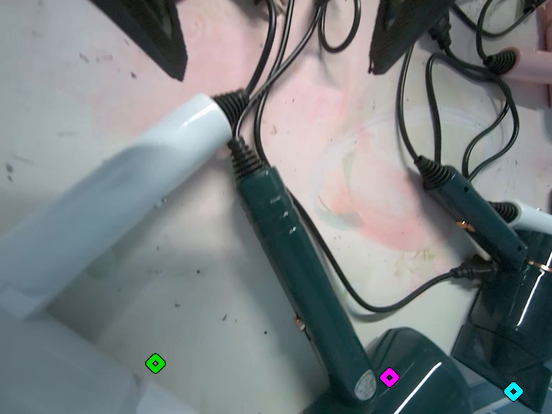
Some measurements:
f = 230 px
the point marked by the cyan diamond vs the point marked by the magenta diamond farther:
the point marked by the cyan diamond
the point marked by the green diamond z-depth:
0.16 m
